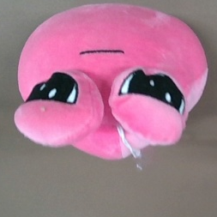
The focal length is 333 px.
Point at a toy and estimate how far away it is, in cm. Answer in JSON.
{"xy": [111, 74], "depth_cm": 25.6}
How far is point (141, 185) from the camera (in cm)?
46.5
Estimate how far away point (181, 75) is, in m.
0.29
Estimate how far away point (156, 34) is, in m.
0.29
